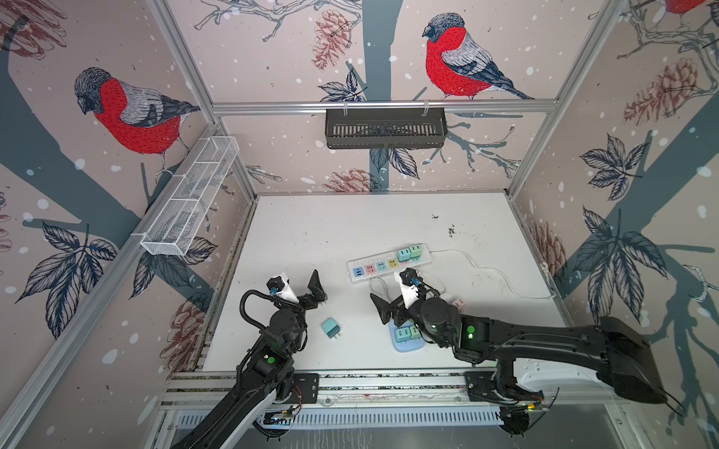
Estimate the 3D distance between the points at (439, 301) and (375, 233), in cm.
55.7
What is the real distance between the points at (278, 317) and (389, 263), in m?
0.460
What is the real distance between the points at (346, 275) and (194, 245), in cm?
51.1
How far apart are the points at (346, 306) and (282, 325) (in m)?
0.325
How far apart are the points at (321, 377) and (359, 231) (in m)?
0.523
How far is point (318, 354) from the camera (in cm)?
82.7
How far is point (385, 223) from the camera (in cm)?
113.2
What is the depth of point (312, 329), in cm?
85.4
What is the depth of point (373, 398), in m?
0.734
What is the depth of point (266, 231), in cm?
111.8
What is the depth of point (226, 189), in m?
1.081
